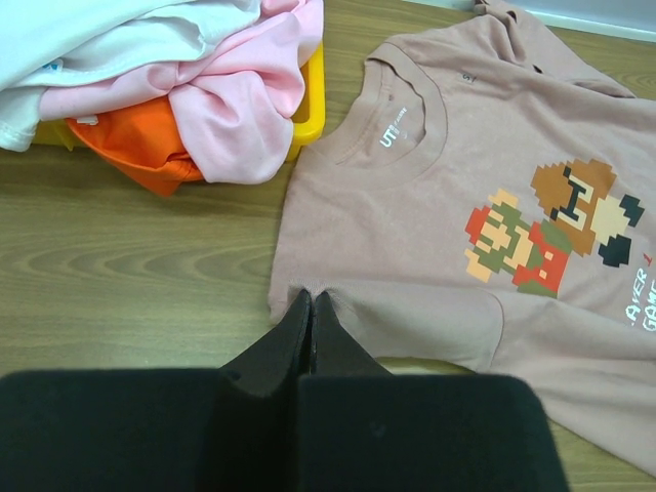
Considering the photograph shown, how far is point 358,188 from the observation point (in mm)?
348

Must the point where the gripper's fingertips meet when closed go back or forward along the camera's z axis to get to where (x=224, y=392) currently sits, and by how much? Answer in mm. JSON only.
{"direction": "back", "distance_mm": 110}

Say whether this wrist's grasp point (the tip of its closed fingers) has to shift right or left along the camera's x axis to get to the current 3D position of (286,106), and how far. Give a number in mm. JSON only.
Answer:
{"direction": "left", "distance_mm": 24}

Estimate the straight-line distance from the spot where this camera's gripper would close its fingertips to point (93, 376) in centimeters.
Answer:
11.7

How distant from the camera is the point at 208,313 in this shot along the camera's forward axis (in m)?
0.293

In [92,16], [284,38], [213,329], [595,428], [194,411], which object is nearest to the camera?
[194,411]

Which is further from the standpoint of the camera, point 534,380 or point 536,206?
point 536,206

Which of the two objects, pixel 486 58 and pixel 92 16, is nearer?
pixel 92 16

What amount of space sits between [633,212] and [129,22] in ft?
1.527

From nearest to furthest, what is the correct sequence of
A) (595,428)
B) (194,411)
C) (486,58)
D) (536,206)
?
(194,411), (595,428), (536,206), (486,58)

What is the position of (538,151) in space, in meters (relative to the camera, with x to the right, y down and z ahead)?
(0.208, -0.100, 0.399)

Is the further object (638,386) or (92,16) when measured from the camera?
(638,386)

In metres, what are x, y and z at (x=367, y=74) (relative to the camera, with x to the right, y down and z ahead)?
(0.036, -0.171, 0.387)

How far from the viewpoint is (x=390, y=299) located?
29.5 centimetres

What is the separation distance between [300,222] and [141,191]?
0.127 m

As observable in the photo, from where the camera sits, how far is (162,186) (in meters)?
0.275

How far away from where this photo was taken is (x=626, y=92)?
42.9 centimetres

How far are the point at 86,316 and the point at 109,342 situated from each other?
0.025 m

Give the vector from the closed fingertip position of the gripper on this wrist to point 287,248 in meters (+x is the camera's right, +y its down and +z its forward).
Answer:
(-0.028, -0.021, 0.169)

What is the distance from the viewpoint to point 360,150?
0.360m

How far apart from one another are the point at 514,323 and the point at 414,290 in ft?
0.294

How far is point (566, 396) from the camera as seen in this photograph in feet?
1.059

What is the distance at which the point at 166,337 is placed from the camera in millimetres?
283

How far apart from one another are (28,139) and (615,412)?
46.9 centimetres

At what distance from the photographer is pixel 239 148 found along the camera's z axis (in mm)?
251

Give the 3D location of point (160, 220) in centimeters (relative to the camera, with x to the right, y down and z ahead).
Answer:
(-13.1, -2.3, 30.9)

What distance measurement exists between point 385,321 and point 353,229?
0.084 metres
